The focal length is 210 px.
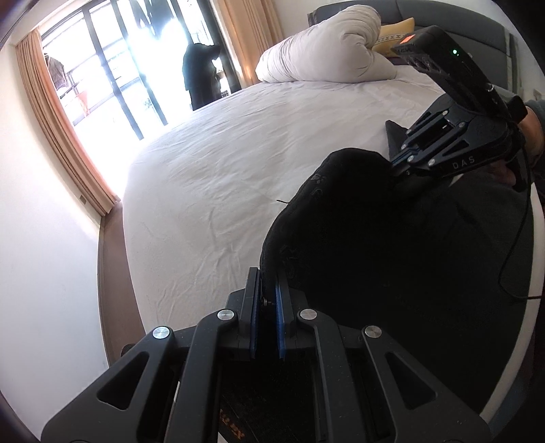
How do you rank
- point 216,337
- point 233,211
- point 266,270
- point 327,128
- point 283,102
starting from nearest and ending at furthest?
point 216,337
point 266,270
point 233,211
point 327,128
point 283,102

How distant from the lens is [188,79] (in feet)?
6.188

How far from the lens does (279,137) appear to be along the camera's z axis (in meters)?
0.563

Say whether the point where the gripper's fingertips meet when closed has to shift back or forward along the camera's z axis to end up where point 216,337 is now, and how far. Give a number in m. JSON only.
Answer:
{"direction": "back", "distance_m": 0.066}

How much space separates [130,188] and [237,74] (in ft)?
9.249

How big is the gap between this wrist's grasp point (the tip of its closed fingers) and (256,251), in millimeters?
169

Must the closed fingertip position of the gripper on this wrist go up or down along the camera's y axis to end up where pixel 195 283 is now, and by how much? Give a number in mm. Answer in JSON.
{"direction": "down", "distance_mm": 57}

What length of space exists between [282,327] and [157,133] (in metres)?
1.392

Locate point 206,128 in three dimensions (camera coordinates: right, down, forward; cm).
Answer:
(-26.5, -40.0, 82.1)

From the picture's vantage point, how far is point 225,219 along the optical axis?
365 millimetres

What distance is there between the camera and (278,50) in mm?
1211

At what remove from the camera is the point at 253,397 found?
0.103m

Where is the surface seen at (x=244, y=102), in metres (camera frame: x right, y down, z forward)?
(-0.128, -0.655, 1.023)

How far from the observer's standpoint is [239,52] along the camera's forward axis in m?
2.125

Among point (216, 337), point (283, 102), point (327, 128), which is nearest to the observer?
point (216, 337)

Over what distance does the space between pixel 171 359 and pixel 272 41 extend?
10.983 feet

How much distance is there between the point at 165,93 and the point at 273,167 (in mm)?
2654

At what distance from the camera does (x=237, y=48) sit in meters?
2.064

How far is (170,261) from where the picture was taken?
33.1 cm

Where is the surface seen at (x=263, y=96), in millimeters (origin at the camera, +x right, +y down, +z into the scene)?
(-23, -698, 1027)

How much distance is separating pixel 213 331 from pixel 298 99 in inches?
38.80

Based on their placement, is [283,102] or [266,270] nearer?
[266,270]

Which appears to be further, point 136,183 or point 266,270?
point 136,183

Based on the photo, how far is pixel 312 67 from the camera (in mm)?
1036

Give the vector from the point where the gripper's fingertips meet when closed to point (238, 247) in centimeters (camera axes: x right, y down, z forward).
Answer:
(-4.4, 0.5, 18.3)

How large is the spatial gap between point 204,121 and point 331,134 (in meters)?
0.695

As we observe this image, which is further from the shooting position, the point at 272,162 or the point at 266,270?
the point at 272,162
